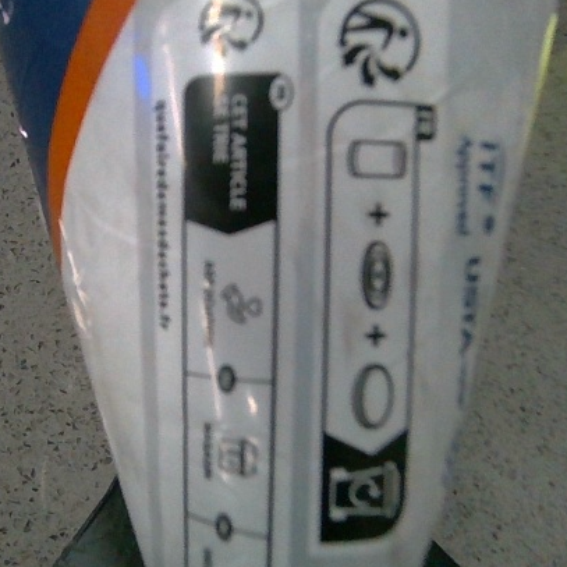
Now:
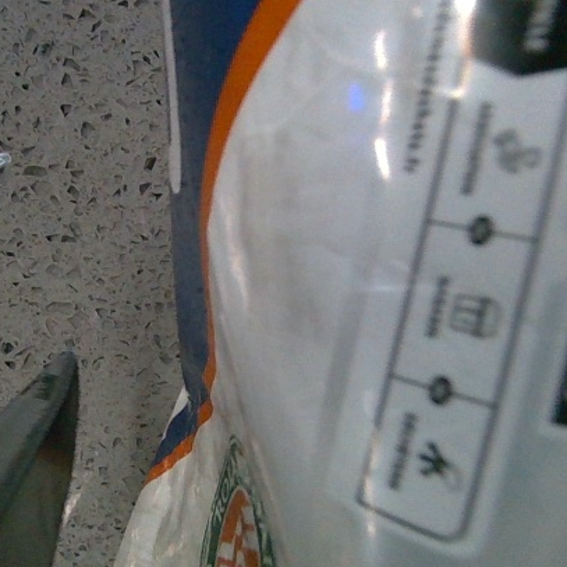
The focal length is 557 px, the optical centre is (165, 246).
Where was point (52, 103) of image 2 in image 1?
out of view
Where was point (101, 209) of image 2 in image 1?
[3, 178]
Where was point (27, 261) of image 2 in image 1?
out of view
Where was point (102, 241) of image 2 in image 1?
[7, 200]
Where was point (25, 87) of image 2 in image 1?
out of view
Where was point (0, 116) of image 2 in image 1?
out of view
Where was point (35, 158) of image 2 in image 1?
out of view
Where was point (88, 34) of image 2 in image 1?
out of view
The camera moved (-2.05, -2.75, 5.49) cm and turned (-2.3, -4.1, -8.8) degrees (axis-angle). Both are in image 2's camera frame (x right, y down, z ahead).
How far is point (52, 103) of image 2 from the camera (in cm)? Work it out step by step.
Match in image 1: out of view, so can't triangulate
Depth ≈ 12.1 cm
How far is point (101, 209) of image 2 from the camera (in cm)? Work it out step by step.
Match in image 1: (3, 178)
Lens distortion: small
With the camera's turn undone = (3, 178) rotated by (2.3, 4.1, 8.8) degrees = (58, 136)
Shift in y = 136 - 209 = -73 px
Pixels from centre = 136 - 246 = -110 px
Depth = (focal length * move down - pixels from centre * move ahead) / shift = (557 * (-2.75) - (-110) * 5.49) / (-73) = (-1531.75 - (-603.9)) / (-73) = -927.85 / (-73) = 12.7 cm
